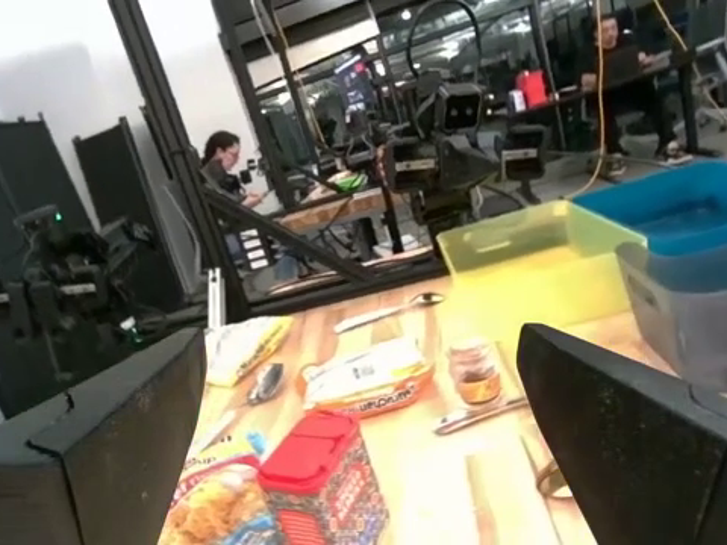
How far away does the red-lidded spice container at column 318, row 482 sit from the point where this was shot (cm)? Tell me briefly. 28 cm.
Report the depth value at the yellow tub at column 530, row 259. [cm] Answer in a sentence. The depth is 70 cm.
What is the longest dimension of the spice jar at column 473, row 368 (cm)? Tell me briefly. Somewhere around 5 cm.
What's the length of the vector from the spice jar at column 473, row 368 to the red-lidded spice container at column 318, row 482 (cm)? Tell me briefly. ~18 cm
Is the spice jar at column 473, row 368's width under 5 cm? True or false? true
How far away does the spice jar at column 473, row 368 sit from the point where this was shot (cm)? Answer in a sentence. It's about 41 cm away.
